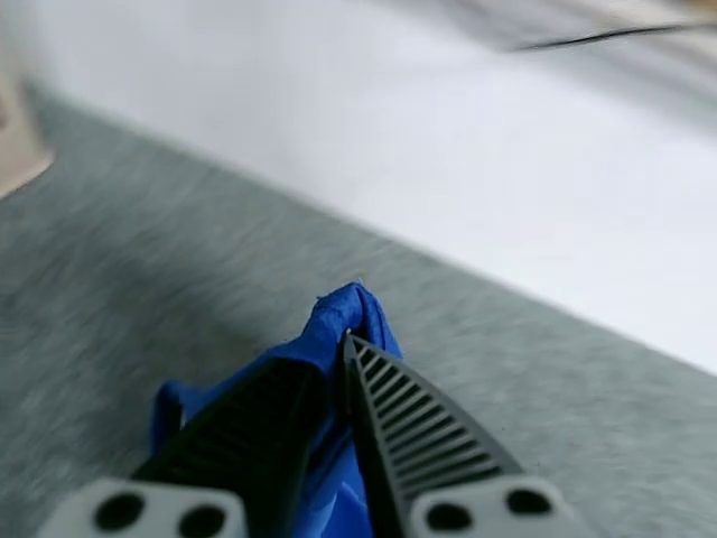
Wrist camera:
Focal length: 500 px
Prompt: Does the point at <408, 466> or the point at <416, 316> sit farther from the camera?
Response: point at <416, 316>

Prompt: What's the camera depth reading for the point at <558, 481>? (Unit: cm) Round it. Digits only.
Response: 37

Prompt: For the point at <645, 103> and the point at <549, 519>, which is farther from the camera?
Response: point at <645, 103>

Prompt: For this image, is the point at <528, 495> less than 20 centimeters away from the camera? (yes/no)
Response: yes

Prompt: Quick check: how far is the point at <408, 466> from the point at <416, 316>? (Unit: cm) Round it. Digits only.
Response: 34

